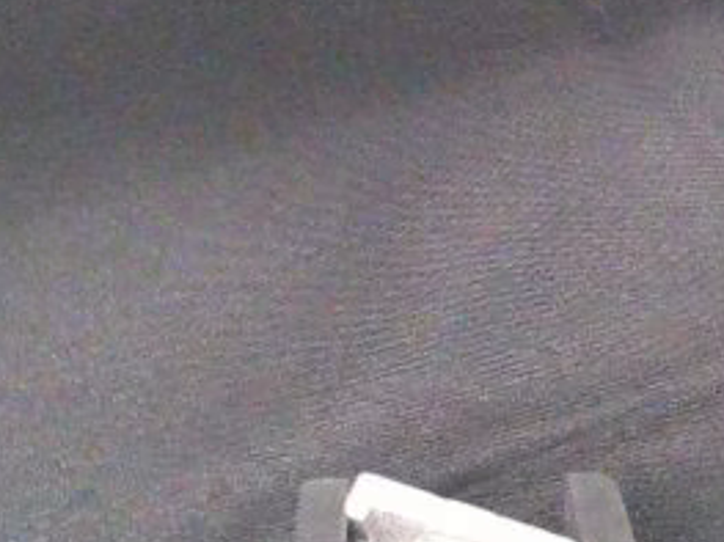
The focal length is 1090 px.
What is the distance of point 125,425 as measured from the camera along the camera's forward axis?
0.749ft

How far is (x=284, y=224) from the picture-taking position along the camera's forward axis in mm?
252

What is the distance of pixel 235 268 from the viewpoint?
247 mm

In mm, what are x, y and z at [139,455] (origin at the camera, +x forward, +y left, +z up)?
(224, 45, -36)

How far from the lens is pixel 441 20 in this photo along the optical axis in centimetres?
28.5

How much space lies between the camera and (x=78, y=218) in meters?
0.259

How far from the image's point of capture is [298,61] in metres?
0.281

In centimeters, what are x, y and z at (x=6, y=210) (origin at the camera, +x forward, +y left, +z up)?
(26.2, 8.5, 1.5)

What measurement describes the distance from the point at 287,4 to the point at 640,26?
95 millimetres

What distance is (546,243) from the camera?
24.3 cm

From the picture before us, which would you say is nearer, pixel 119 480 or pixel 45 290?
pixel 119 480

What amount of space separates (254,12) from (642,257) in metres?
0.126

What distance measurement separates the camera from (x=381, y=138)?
10.40 inches

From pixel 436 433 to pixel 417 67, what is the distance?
0.331 feet

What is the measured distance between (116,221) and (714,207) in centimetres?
13.8

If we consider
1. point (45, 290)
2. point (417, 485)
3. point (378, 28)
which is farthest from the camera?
point (378, 28)

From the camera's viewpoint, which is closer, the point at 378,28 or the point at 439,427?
the point at 439,427

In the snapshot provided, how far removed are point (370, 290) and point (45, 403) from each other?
0.072m

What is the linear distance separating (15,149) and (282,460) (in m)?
0.111

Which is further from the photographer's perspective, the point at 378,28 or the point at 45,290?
the point at 378,28

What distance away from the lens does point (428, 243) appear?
24.6cm

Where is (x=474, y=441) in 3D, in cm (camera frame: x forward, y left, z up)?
(21.9, -2.2, -3.3)

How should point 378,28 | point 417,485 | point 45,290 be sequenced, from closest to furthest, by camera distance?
point 417,485
point 45,290
point 378,28
